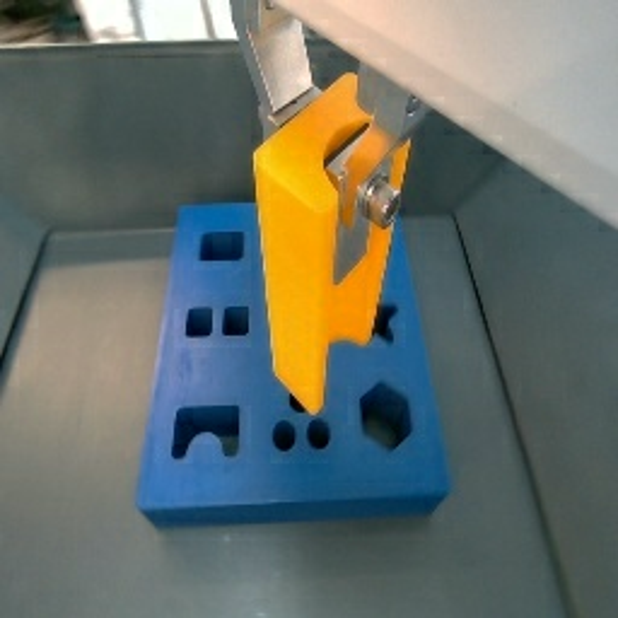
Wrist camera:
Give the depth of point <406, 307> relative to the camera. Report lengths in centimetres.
34.2 centimetres.
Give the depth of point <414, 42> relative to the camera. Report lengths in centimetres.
7.0 centimetres.
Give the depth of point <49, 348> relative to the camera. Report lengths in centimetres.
37.6 centimetres.
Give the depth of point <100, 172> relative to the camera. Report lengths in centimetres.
40.9 centimetres.
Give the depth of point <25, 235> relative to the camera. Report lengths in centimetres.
42.1 centimetres.
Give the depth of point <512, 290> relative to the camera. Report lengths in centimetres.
37.6 centimetres.
